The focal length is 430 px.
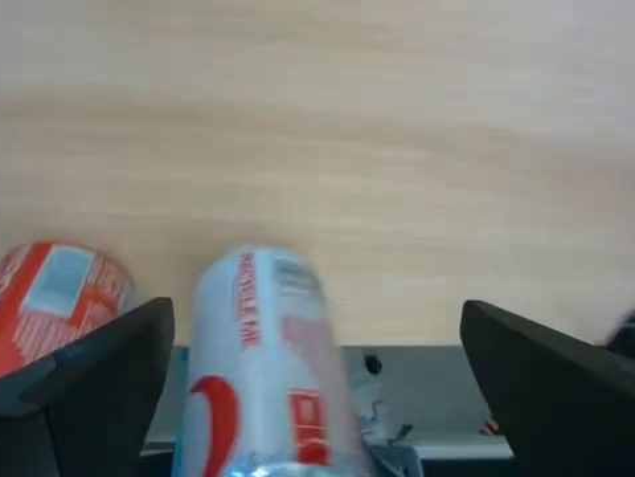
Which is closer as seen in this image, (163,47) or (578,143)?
(163,47)

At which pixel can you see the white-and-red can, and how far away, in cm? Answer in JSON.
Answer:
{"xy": [265, 365], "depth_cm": 14.9}

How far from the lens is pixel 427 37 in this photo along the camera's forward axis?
16.7 centimetres

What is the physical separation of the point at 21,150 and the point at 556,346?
0.627 feet

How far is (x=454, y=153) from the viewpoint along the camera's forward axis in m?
0.198

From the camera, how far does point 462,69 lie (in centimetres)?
17.7

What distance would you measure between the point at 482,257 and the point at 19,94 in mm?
229

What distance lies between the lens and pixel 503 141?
19.9 centimetres

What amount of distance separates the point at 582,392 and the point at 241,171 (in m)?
0.146

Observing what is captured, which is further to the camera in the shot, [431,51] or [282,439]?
[431,51]

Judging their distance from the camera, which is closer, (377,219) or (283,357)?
(283,357)

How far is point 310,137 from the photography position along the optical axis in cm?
18.2

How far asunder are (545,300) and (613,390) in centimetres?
22.1

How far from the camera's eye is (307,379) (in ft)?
0.486

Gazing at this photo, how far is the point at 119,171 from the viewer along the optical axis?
0.576 ft

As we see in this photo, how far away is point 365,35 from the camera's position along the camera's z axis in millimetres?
162

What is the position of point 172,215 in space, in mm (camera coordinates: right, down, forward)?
(-67, -11, 192)

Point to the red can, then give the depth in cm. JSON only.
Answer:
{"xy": [25, 318], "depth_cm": 14.4}

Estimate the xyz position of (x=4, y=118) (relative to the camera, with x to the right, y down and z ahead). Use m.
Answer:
(-0.122, -0.047, 0.155)
